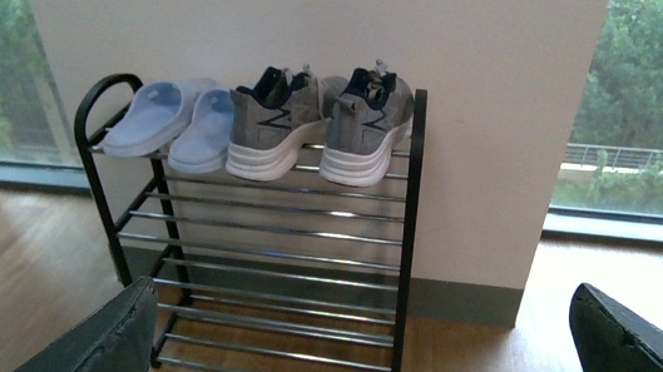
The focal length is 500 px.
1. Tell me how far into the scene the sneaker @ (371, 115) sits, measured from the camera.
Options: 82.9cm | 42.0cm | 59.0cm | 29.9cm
59.0cm
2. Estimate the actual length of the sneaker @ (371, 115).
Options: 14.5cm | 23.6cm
14.5cm
